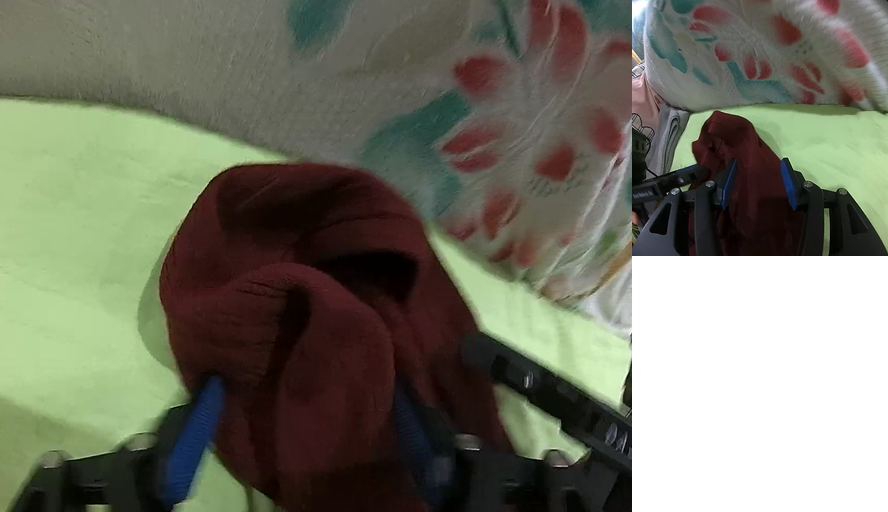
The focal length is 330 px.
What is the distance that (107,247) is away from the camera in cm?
12.4

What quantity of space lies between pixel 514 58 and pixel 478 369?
0.531 ft

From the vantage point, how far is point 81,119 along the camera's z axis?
13.8cm

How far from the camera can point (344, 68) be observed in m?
0.144

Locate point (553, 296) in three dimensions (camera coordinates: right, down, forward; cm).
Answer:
(25.0, 3.5, 27.8)

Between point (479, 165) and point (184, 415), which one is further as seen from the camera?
point (479, 165)

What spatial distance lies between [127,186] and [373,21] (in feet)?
0.458

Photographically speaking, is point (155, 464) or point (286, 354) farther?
point (286, 354)

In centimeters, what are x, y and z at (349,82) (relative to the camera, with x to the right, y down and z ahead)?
(1.8, -8.9, 15.1)

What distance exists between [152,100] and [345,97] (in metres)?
0.106

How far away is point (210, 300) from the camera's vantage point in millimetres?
100

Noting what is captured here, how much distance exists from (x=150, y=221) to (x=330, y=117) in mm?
107

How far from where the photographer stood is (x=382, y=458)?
0.089m

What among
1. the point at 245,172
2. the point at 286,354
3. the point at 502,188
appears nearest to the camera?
the point at 286,354

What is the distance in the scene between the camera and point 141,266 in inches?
5.07

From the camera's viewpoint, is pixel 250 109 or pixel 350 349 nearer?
pixel 350 349

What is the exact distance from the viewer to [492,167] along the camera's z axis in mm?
182

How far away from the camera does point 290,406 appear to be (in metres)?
0.097

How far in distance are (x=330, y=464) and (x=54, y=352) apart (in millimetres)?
116

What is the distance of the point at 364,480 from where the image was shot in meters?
0.087

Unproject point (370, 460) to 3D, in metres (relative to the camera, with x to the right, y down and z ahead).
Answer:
(0.018, 0.064, 0.089)

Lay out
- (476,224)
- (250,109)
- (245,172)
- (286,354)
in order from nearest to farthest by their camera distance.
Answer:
(286,354)
(245,172)
(250,109)
(476,224)

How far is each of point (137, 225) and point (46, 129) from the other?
0.299 feet
